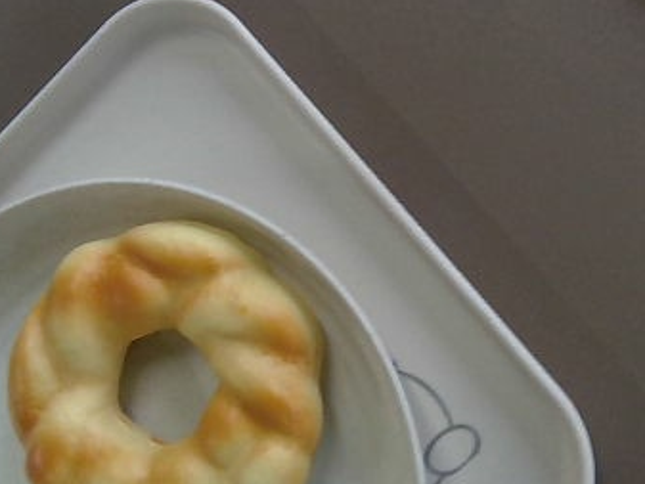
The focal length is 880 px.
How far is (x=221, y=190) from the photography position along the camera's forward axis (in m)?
0.297

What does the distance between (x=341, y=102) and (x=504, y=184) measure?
0.059m

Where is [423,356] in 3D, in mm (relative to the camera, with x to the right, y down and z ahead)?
(31, 35, 272)

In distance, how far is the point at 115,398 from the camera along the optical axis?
0.960 feet

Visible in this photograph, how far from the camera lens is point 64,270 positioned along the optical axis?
284 millimetres

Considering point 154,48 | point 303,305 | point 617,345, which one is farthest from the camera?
point 154,48

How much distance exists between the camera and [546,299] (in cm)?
26.0

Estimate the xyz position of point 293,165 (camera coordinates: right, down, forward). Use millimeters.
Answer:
(-9, -25, 289)

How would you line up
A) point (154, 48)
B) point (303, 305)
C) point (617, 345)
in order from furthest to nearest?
point (154, 48) → point (303, 305) → point (617, 345)

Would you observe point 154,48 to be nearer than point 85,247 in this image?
No

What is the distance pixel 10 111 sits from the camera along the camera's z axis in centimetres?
32.8

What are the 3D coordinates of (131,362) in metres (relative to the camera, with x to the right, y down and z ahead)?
(-0.065, 0.041, 0.306)

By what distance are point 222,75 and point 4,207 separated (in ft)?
0.273

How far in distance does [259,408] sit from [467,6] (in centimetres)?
13.8

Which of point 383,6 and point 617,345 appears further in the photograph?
point 383,6

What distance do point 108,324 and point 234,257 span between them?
0.046 metres

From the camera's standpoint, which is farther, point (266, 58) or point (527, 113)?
point (266, 58)

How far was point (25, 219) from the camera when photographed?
0.978ft

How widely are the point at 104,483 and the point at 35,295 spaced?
7.6 centimetres

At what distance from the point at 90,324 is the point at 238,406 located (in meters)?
0.054

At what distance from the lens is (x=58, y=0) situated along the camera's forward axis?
1.058 ft

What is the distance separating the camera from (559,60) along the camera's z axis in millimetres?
263

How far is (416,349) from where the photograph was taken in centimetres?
27.3
